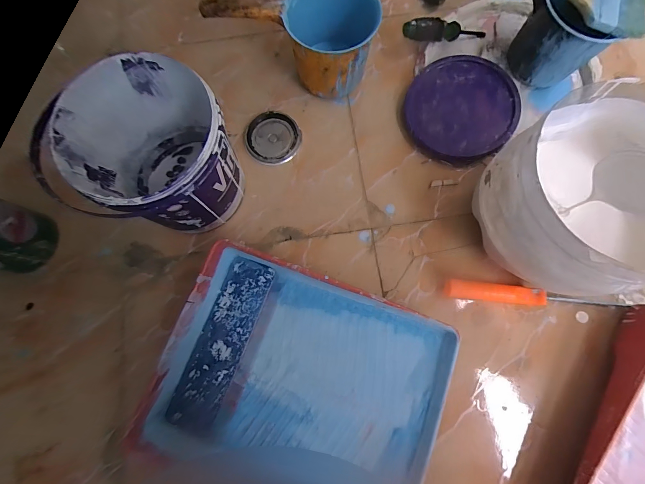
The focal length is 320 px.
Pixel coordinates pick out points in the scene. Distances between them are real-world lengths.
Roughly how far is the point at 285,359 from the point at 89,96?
1.382 ft

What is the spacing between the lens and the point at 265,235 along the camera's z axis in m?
0.527

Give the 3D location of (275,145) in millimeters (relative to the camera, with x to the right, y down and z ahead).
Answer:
(-83, -167, 559)

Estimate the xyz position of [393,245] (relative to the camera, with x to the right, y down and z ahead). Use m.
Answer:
(0.115, 0.006, 0.519)

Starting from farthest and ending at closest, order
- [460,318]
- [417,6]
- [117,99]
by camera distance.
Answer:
[417,6]
[460,318]
[117,99]

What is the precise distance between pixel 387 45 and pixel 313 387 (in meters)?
0.600

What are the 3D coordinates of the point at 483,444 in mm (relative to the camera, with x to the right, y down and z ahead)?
(228, 285, 454)

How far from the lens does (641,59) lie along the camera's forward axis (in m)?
0.581

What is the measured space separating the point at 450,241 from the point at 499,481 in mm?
340

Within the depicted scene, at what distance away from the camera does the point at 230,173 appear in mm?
450

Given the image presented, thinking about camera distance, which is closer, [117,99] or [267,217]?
[117,99]

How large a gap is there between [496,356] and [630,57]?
596mm

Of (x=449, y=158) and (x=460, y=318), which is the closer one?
(x=460, y=318)

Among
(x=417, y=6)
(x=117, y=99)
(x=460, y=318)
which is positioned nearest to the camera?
(x=117, y=99)

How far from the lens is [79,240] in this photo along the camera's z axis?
0.553 meters

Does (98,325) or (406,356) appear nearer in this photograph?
(406,356)

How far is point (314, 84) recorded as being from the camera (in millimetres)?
537

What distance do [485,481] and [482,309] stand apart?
232 millimetres

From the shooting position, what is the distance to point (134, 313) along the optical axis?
1.596 feet

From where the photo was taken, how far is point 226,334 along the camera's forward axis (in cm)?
48.5

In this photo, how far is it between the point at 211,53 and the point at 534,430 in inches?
31.85

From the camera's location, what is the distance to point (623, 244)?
0.436 m

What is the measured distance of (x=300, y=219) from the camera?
529mm
